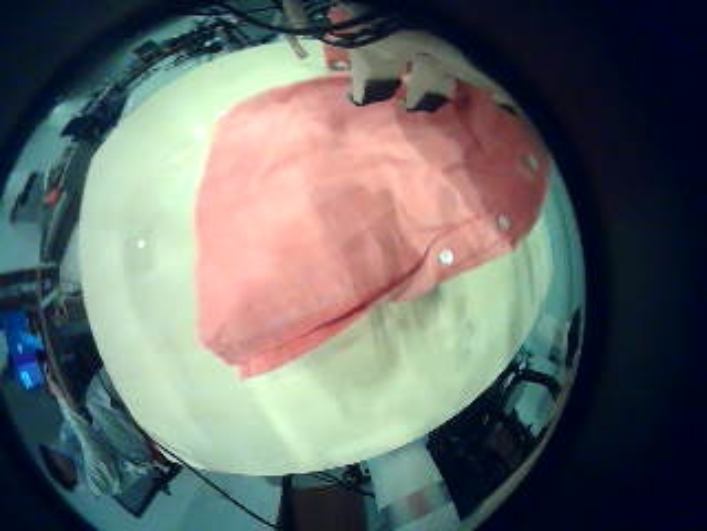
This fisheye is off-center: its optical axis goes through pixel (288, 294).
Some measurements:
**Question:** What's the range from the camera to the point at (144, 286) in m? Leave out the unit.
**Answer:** 0.147

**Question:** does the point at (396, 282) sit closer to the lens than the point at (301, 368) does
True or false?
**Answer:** true

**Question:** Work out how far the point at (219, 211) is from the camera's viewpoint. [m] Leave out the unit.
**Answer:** 0.125

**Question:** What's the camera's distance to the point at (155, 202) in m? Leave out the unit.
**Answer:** 0.136

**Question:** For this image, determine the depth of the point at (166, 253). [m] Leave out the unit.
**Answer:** 0.140

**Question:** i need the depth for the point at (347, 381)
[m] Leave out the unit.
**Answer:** 0.136

